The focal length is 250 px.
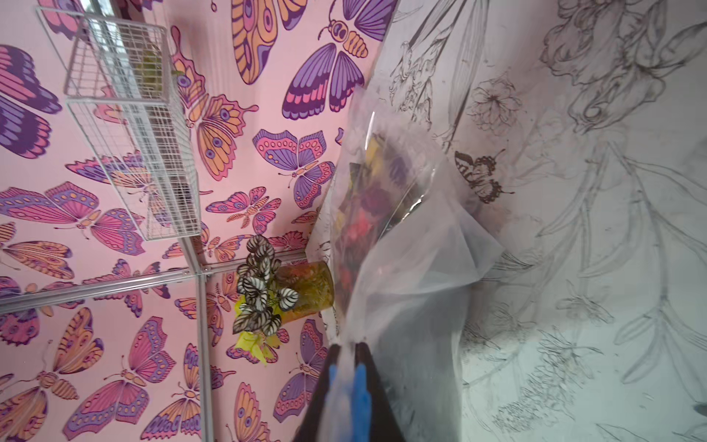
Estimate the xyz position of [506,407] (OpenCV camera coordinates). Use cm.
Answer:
(19.4, 21.6, 30.3)

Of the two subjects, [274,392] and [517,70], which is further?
[274,392]

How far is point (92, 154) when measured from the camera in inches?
18.35

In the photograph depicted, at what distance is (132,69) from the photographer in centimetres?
32.0

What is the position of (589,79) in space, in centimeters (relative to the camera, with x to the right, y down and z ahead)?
(20.2, -10.8, 20.6)

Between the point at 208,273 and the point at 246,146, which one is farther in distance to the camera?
the point at 208,273

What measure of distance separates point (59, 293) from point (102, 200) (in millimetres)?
442

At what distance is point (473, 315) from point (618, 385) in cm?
13.7

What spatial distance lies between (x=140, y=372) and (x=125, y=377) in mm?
34

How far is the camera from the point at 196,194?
570mm

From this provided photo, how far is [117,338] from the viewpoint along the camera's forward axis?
75.1 centimetres

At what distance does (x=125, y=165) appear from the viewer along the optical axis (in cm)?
50.1

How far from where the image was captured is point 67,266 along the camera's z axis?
0.681 metres

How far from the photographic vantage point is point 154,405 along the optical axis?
710 mm

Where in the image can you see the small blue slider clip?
[359,386]

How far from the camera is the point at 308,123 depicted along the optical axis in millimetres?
565

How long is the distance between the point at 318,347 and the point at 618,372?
2.857ft

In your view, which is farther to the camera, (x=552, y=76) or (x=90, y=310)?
(x=90, y=310)
